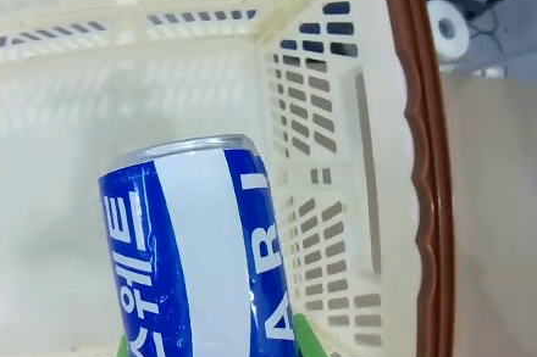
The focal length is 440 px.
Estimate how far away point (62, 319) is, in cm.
33.4
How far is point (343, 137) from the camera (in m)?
0.24
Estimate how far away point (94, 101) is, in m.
0.33
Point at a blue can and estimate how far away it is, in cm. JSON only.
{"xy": [189, 221], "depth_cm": 10.6}
